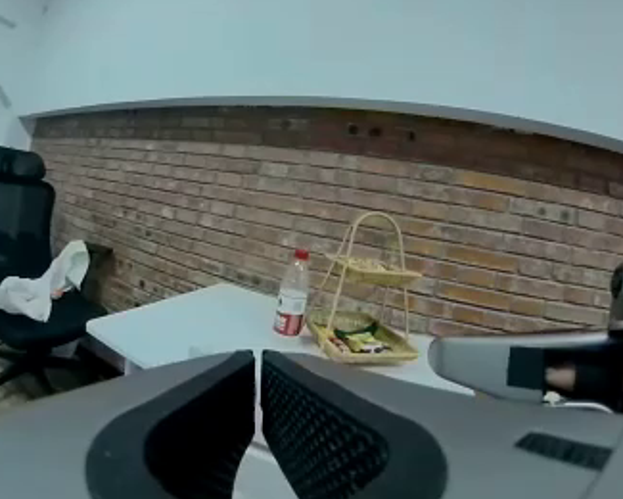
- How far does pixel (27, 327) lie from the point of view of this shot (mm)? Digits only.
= 785
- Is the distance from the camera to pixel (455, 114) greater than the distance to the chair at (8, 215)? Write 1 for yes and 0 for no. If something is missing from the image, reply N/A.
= 0
